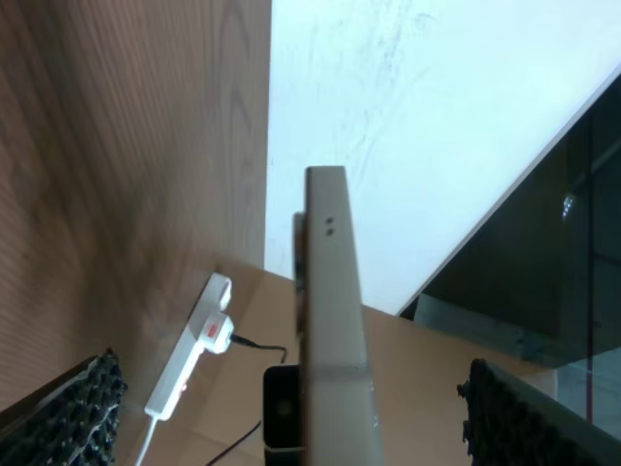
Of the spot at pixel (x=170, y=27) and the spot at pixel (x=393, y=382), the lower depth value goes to the spot at pixel (x=170, y=27).
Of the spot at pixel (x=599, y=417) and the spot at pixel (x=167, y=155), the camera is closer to the spot at pixel (x=167, y=155).
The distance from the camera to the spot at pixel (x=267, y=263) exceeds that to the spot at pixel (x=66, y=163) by 80 centimetres.
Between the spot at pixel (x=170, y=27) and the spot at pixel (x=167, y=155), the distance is 10 centimetres.
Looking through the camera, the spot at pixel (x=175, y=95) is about 33 centimetres away.
